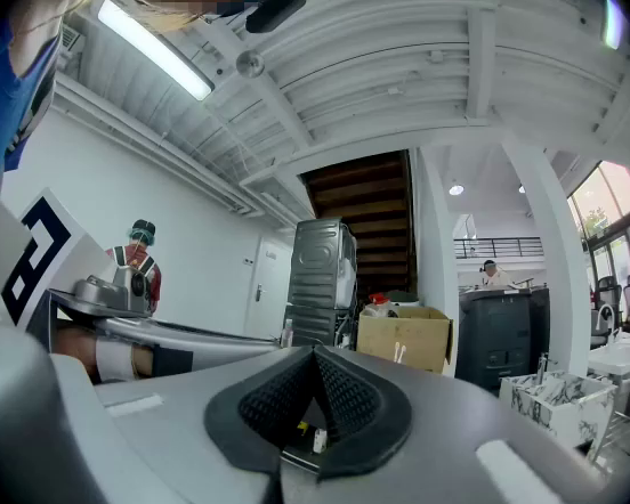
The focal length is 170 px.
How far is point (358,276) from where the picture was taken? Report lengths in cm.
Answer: 299.6
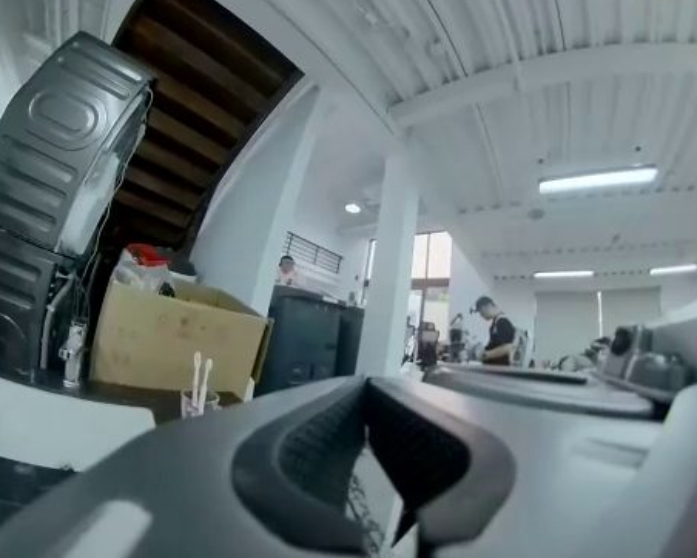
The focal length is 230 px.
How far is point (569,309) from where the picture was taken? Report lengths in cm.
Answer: 403.4
